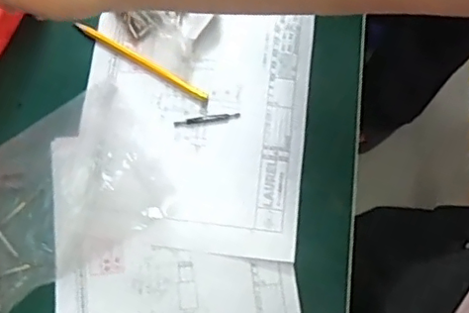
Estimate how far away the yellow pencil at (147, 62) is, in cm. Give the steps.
Opposite edges: (74, 23), (208, 100)
Real span across the view ≈ 15.2 cm
Span in the image = √((208 - 74)² + (100 - 23)²) = 155 px
Focal length ≈ 570 px
Depth = focal length × real span / span in the image = 570 × 15.2 / 155 = 55.9 cm
